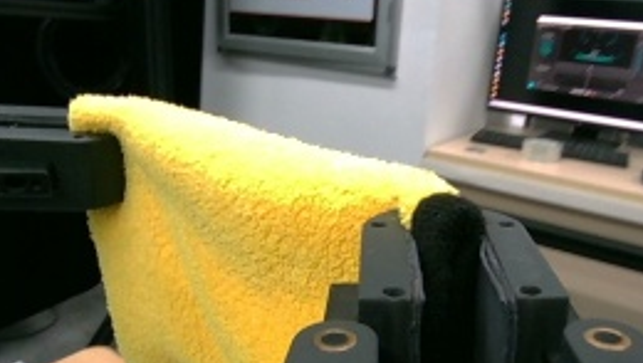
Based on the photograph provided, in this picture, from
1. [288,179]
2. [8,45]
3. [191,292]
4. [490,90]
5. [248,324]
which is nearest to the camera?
[288,179]

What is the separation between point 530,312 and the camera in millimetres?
72

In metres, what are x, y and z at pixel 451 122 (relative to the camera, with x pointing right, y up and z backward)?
(0.370, 0.168, -1.505)

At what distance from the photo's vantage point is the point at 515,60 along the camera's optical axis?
1.622 meters

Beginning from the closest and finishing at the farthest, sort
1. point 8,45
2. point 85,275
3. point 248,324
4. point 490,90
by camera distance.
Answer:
point 248,324 < point 8,45 < point 490,90 < point 85,275

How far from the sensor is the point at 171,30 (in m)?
1.575

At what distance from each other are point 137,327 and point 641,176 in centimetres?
132.1

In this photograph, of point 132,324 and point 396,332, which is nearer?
point 396,332

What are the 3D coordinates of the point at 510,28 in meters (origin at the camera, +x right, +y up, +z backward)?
(0.580, 0.469, -1.617)

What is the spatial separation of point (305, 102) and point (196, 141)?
1454mm

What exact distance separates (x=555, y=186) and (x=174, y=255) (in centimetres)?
117.6

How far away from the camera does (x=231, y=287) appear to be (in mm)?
143

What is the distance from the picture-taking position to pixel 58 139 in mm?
162

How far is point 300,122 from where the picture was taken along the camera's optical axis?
161.9 centimetres

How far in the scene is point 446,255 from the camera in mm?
91

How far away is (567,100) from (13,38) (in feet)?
4.837

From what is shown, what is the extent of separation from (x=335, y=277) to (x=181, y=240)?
2.50 inches

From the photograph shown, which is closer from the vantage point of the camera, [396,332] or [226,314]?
[396,332]

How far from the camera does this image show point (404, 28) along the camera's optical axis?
1373mm

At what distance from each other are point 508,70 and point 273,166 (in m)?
1.663

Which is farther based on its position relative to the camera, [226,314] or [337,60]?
[337,60]

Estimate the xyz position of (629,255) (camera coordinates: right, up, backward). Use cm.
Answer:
(52.5, -12.5, -85.3)

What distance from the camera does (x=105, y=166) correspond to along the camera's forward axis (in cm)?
16.9
